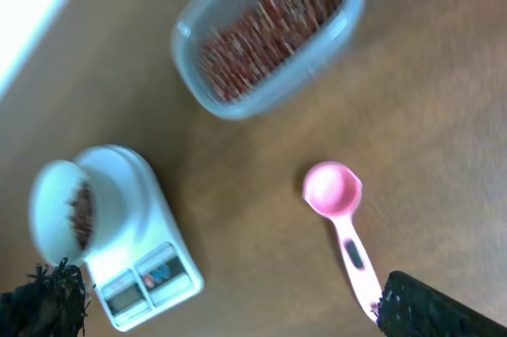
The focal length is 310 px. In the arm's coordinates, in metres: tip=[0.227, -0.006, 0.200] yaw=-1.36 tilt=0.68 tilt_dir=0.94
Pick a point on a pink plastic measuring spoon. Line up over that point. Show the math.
Pink plastic measuring spoon: pixel (333, 186)
Where the gripper would land: (345, 224)
Offset right in the picture ≈ -0.010 m
Offset up in the picture ≈ 0.033 m
Picture right, in the arm's axes = (cos(yaw), sin(yaw)) = (cos(-1.36), sin(-1.36)) = (0.209, -0.978)
Picture up, in the arm's axes = (-sin(yaw), cos(yaw)) = (0.978, 0.209)
Move = offset right × picture right + offset up × picture up = -0.010 × (0.209, -0.978) + 0.033 × (0.978, 0.209) = (0.030, 0.017) m
Target = tip + move = (0.227, -0.006) + (0.030, 0.017) = (0.257, 0.011) m
Distance to move = √(0.030² + 0.017²) = 0.034 m
Already lined up (within 0.02 m)? 0.034 ≥ 0.02, so no
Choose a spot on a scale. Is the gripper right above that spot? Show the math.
Scale: pixel (145, 272)
Where the gripper would land: (345, 224)
Offset right in the picture ≈ -0.229 m
Offset up in the picture ≈ -0.072 m
Picture right, in the arm's axes = (cos(yaw), sin(yaw)) = (cos(-1.36), sin(-1.36)) = (0.209, -0.978)
Picture up, in the arm's axes = (-sin(yaw), cos(yaw)) = (0.978, 0.209)
Move = offset right × picture right + offset up × picture up = -0.229 × (0.209, -0.978) + (-0.072) × (0.978, 0.209) = (-0.118, 0.209) m
Target = tip + move = (0.227, -0.006) + (-0.118, 0.209) = (0.109, 0.203) m
Distance to move = √((-0.118)² + 0.209²) = 0.240 m
Lined up (within 0.02 m)? 0.240 ≥ 0.02, so no
